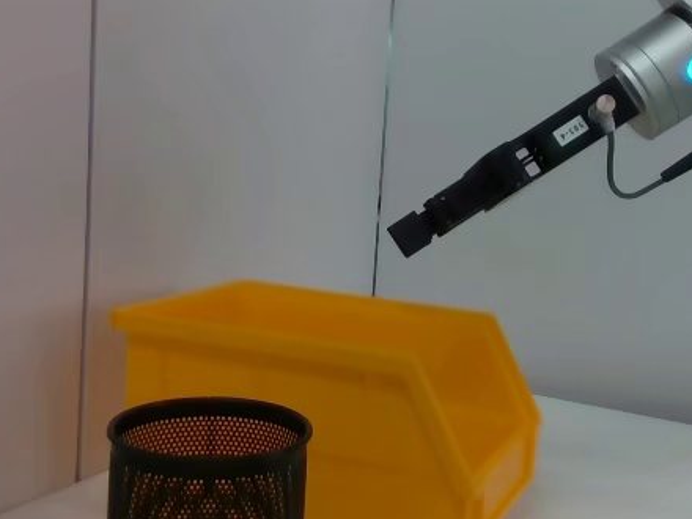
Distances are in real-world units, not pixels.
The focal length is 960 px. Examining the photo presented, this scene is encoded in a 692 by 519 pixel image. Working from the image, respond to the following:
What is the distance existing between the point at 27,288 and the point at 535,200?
489 mm

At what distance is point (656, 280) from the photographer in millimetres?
842

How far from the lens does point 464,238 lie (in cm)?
91.6

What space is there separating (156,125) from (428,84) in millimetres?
357

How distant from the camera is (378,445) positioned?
485 millimetres

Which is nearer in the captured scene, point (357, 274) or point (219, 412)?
point (219, 412)

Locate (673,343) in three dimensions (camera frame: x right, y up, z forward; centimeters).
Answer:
(28.8, -7.4, 84.0)

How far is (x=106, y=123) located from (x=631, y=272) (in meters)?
0.486

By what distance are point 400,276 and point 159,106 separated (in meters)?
0.378

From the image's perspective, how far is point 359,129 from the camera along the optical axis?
897 millimetres

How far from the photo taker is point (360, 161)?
90.8cm

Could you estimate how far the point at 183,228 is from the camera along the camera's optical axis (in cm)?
67.5

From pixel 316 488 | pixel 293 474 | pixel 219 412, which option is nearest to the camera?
pixel 293 474

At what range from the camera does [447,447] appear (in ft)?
1.521

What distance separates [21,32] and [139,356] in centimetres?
18.9

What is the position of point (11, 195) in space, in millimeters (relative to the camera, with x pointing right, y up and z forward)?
(-184, 35, 536)

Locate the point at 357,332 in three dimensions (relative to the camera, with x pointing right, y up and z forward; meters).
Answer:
(0.008, -0.047, 0.619)

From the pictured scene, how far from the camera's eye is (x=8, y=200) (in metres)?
0.536

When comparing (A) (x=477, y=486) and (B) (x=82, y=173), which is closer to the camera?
(A) (x=477, y=486)

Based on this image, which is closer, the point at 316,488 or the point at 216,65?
the point at 316,488

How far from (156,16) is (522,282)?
43.5 cm

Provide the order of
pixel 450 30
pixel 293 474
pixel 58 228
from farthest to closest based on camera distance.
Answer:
1. pixel 450 30
2. pixel 58 228
3. pixel 293 474

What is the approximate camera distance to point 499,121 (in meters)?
0.891
